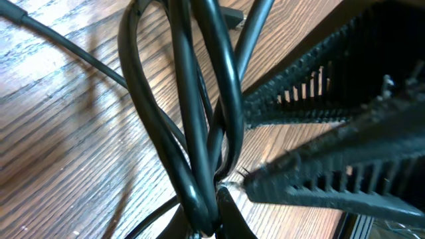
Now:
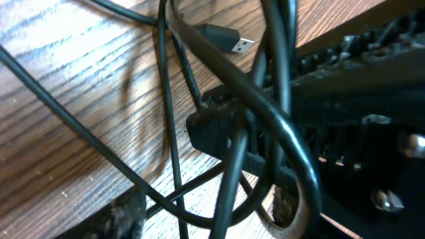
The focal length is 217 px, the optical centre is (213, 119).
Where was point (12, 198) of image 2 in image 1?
[84, 143]
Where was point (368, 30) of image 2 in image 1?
moved
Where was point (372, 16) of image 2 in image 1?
moved
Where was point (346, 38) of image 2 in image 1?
moved
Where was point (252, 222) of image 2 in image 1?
hidden
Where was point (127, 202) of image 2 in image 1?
on the gripper
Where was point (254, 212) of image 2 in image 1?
hidden
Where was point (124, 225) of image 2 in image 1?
on the gripper
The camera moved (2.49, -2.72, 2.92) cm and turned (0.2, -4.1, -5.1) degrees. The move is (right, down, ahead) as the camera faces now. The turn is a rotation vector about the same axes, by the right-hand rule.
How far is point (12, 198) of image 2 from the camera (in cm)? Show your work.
Same point in image 1: (84, 143)
Lens distortion: small
Without the rotation = (84, 143) rotated by (-0.2, 4.1, 5.1) degrees = (103, 132)
Shift in x = 103 - 12 = 91 px
Pixels from centre = 103 - 213 = -110 px
Depth = (focal length * move right - pixels from centre * move ahead) / shift = (217 * 2.49 - (-110) * 2.92) / 91 = (540.33 - (-321.2)) / 91 = 861.53 / 91 = 9.5 cm
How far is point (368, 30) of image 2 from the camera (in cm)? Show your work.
Same point in image 1: it moved, so can't triangulate
Depth: about 6.2 cm
